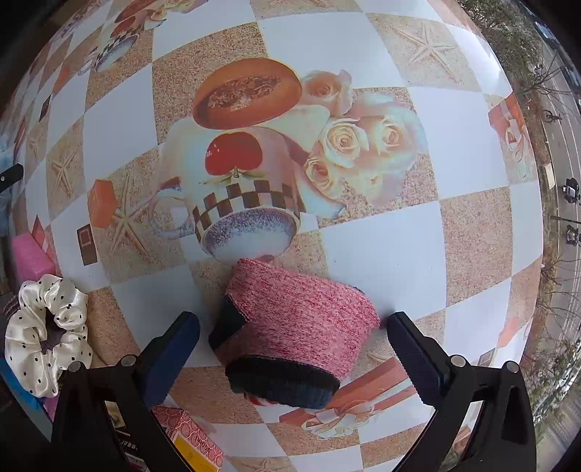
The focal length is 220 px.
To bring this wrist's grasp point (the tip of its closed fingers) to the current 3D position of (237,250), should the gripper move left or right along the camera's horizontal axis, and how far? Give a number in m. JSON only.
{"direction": "left", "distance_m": 0.027}

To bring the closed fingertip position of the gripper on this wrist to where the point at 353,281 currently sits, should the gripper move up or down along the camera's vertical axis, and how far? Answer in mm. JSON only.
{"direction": "up", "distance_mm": 20}

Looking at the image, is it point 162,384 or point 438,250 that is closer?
point 162,384

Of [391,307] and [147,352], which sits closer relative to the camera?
[147,352]

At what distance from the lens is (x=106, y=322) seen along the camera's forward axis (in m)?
0.11

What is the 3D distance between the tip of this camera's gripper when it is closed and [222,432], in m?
0.13

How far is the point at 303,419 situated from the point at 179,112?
20.6 cm

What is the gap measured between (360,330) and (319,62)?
131 mm

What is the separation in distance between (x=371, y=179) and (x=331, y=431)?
17.8 cm

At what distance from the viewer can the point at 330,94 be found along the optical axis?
0.09 m

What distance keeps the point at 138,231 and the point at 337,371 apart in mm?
120

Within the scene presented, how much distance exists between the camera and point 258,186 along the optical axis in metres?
0.10

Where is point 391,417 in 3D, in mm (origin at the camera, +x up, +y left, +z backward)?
(-135, -79, -127)

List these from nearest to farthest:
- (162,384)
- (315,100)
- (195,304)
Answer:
1. (162,384)
2. (315,100)
3. (195,304)

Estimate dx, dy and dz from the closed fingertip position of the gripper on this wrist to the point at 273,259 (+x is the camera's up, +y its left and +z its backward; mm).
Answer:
(31, 10, 27)

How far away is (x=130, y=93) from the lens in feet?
0.27

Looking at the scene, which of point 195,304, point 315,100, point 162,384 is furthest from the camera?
point 195,304

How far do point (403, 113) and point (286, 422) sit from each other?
20.7cm

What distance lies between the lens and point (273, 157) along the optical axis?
93 mm

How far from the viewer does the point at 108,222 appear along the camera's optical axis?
3.87 inches

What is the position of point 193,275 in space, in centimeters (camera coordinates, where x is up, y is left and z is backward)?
(-1.4, 5.0, -10.4)

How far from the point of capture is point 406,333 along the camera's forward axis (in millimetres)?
86

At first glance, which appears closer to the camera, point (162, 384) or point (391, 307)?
point (162, 384)

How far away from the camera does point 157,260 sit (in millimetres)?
103

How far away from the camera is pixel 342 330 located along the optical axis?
3.44 inches

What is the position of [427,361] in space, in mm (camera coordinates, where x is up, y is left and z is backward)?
(-43, -52, -66)

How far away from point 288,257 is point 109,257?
0.11 meters
